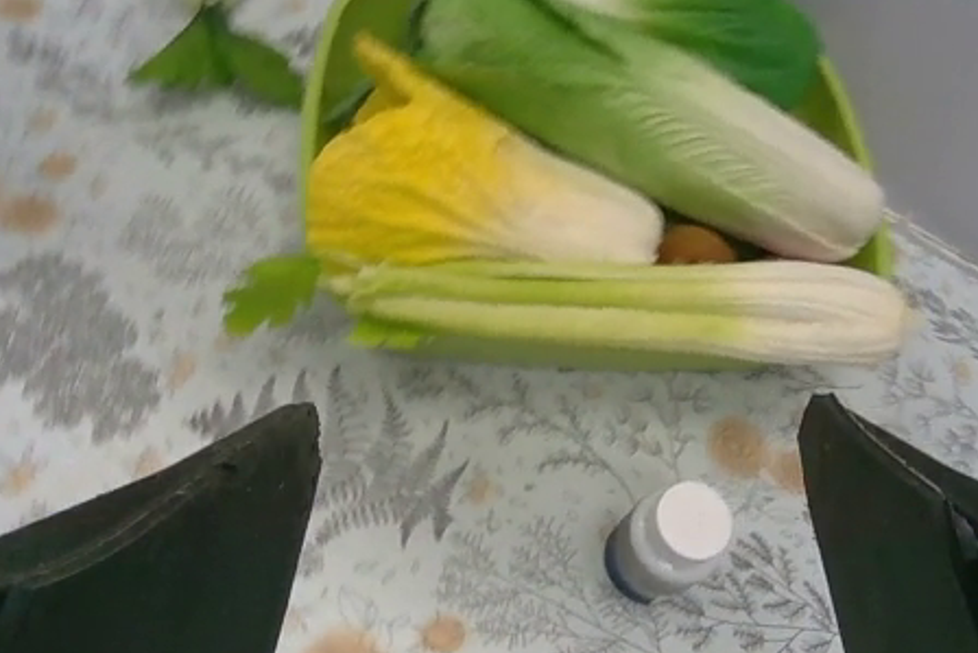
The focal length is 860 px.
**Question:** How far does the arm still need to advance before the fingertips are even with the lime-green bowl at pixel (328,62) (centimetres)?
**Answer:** 36.6 cm in the pointing direction.

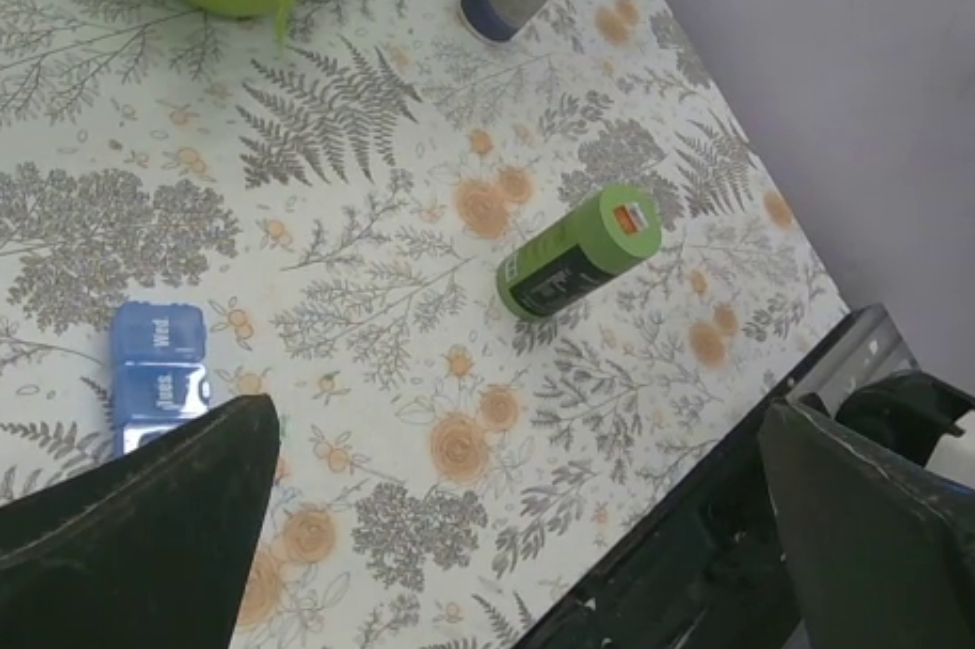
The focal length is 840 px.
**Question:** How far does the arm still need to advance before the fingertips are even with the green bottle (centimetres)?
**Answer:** 26.5 cm in the pointing direction.

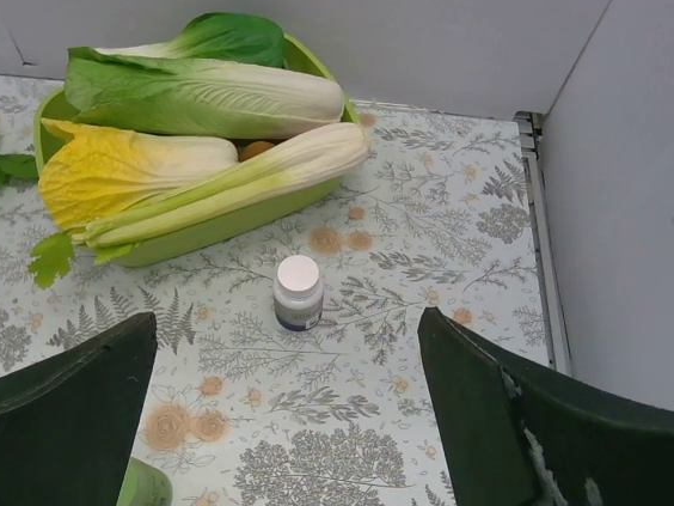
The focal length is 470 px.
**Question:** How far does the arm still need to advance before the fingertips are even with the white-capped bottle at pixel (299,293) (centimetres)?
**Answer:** 17.3 cm in the pointing direction.

